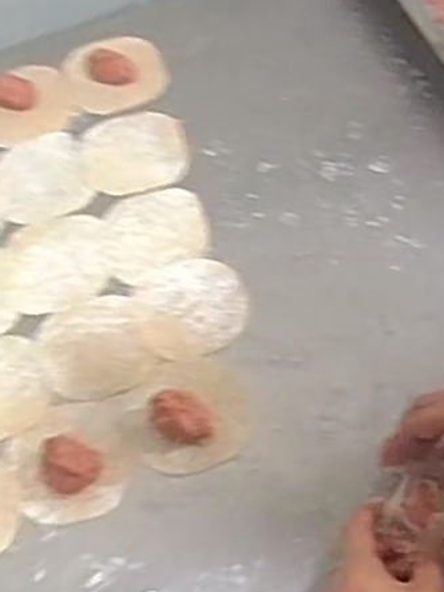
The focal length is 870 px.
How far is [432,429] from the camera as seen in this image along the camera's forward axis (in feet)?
1.637

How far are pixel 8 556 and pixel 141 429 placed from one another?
11.2 centimetres

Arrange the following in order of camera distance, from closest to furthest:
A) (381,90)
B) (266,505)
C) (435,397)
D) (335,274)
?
(435,397), (266,505), (335,274), (381,90)

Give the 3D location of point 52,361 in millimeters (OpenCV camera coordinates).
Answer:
(-116, 46, 630)

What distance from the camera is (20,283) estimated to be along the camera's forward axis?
0.666 meters

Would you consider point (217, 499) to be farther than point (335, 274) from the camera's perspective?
No

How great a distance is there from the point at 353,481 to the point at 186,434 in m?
0.114

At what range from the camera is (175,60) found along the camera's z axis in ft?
2.453

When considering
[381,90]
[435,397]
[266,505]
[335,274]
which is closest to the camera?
[435,397]

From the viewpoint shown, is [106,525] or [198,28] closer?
[106,525]

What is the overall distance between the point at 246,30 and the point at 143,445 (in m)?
0.372

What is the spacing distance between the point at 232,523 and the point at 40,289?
0.228 m

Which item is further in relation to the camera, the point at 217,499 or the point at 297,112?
the point at 297,112

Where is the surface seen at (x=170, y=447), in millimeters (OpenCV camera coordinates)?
(-33, 100, 588)

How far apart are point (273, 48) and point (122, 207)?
7.48 inches

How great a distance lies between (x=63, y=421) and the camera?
23.86 inches

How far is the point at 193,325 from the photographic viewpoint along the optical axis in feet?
2.078

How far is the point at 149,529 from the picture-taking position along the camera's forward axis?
1.855ft

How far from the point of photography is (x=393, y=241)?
649 mm

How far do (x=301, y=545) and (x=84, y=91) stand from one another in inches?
16.73

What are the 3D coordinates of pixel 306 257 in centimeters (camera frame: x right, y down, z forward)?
(6.4, -2.9, 65.0)

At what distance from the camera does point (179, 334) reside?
631mm

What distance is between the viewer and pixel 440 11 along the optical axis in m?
0.712
